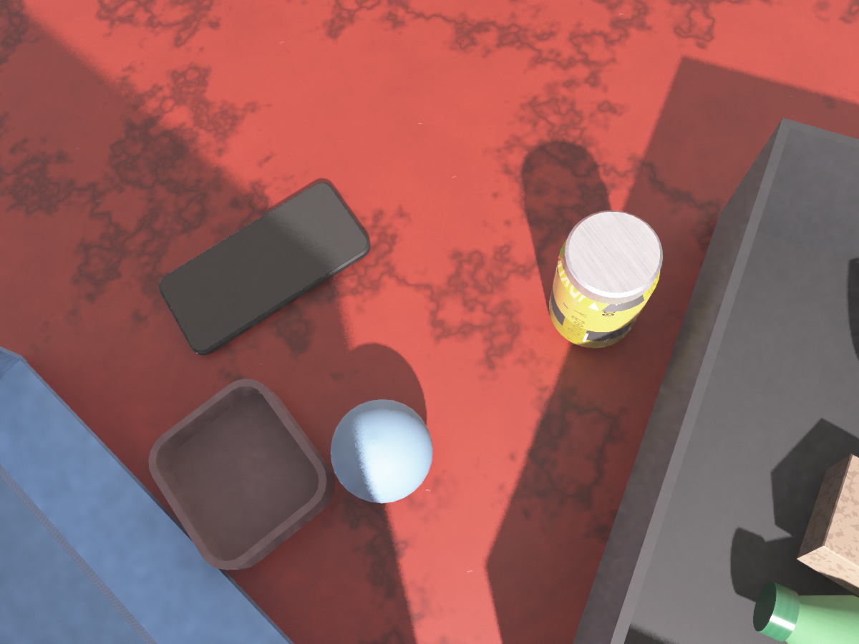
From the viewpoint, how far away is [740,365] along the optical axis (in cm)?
47.5

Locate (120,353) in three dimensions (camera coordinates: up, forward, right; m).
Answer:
(-0.024, 0.523, -0.237)

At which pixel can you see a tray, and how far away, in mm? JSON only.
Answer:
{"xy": [240, 475], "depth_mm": 481}

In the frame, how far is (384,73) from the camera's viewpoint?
1.929 ft

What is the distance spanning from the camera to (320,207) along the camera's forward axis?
1.773 feet

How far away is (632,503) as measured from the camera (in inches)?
16.10

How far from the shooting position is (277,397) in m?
0.49

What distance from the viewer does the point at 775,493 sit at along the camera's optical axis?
0.45 meters

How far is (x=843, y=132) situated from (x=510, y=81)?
0.865ft

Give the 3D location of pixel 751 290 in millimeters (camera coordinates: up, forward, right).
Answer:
(23, 492, 232)

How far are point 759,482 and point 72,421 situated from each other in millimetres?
481

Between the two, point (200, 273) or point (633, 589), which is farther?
point (200, 273)

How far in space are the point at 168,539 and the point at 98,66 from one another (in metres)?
0.43

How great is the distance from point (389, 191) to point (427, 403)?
6.98 inches

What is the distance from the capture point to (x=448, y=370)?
49.6cm

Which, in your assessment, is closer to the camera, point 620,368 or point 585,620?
point 585,620

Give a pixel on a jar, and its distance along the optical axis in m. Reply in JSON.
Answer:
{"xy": [604, 277], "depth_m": 0.401}

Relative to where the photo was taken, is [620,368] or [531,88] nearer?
[620,368]

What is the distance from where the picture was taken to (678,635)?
424 mm
